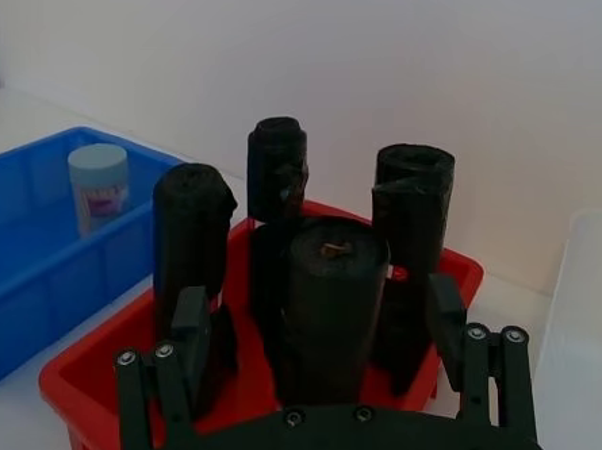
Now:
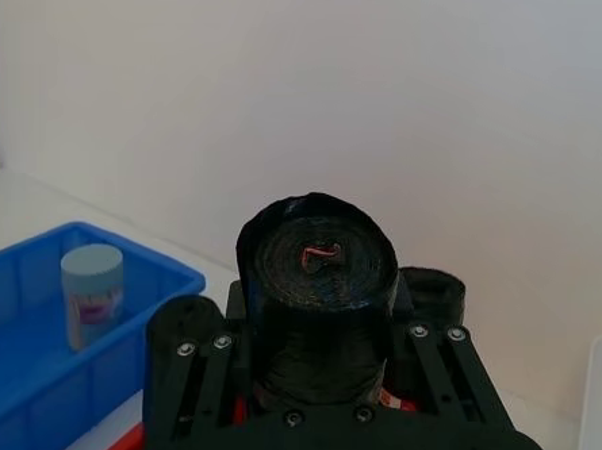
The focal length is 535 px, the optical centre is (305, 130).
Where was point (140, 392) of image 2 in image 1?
[148, 276]
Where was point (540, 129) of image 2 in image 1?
[533, 20]
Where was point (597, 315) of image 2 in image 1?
[580, 200]
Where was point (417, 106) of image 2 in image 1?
[412, 2]
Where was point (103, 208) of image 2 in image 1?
[105, 121]
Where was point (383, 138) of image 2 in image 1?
[379, 37]
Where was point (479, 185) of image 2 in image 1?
[472, 80]
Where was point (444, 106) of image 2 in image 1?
[439, 1]
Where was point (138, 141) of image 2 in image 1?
[137, 52]
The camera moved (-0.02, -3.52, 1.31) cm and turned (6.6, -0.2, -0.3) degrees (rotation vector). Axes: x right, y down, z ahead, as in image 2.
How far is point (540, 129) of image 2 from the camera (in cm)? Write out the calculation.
Same point in image 1: (533, 20)
Lens distortion: small
With the camera's turn undone = (533, 20) rotated by (-6.6, 0.2, 0.3) degrees = (532, 84)
Disparity in y = 84 - 129 = -45 px
Pixels from centre = 84 - 130 = -46 px
Depth = (focal length * move down - pixels from centre * move ahead) / disparity = (535 * (-3.52) - (-46) * 1.31) / (-45) = (-1883.2 - (-60.26)) / (-45) = -1822.94 / (-45) = 40.5 cm
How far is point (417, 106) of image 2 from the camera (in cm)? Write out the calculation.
Same point in image 1: (412, 2)
Lens distortion: small
With the camera's turn undone = (412, 2) rotated by (-6.6, 0.2, 0.3) degrees = (412, 66)
Disparity in y = 66 - 106 = -40 px
Pixels from centre = 66 - 130 = -64 px
Depth = (focal length * move down - pixels from centre * move ahead) / disparity = (535 * (-3.52) - (-64) * 1.31) / (-40) = (-1883.2 - (-83.84)) / (-40) = -1799.36 / (-40) = 45.0 cm
